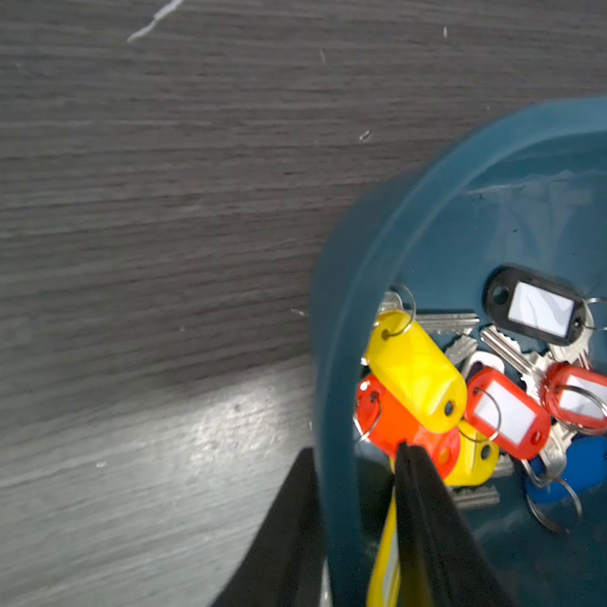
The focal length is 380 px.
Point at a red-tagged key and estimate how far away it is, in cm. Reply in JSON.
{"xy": [502, 410], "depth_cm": 13.1}
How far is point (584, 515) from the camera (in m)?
0.150
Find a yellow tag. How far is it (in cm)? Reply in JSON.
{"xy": [411, 368], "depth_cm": 11.0}
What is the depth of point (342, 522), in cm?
6.6
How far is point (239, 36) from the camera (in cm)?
10.2
